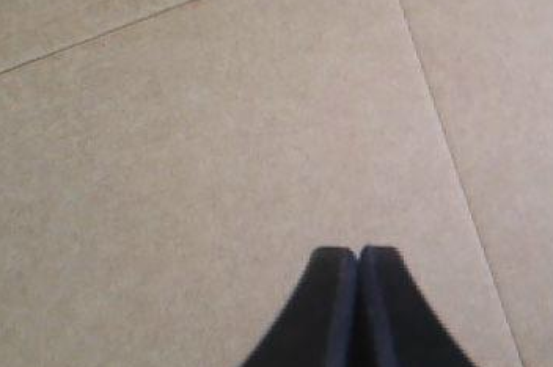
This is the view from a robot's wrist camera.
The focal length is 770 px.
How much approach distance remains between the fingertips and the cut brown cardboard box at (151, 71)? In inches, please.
7.2

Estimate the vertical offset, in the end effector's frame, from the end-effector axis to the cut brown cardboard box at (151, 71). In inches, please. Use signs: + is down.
0.9

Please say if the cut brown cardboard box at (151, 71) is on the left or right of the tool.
left

